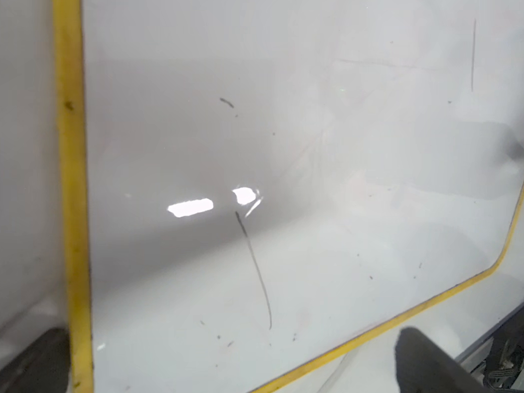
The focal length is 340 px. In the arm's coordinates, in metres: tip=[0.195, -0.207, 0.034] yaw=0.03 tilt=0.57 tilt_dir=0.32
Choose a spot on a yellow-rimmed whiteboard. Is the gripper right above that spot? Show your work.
Yellow-rimmed whiteboard: pixel (308, 87)
Spot straight below the gripper: (198, 294)
Offset right in the image: about 0.042 m
Offset up in the image: about 0.064 m
Image right, in the arm's axes = (cos(yaw), sin(yaw)) = (cos(0.03), sin(0.03)) = (1.000, 0.030)
Image up, in the arm's axes = (-sin(yaw), cos(yaw)) = (-0.030, 1.000)
Move = offset right * image right + offset up * image up = 0.042 * (1.000, 0.030) + 0.064 * (-0.030, 1.000) = (0.040, 0.065) m
Goal = tip + move = (0.195, -0.207) + (0.040, 0.065) = (0.235, -0.142) m
Distance to move = sqrt(0.040^2 + 0.065^2) = 0.076 m
Lined up (within 0.02 m)? 0.076 >= 0.02, so no
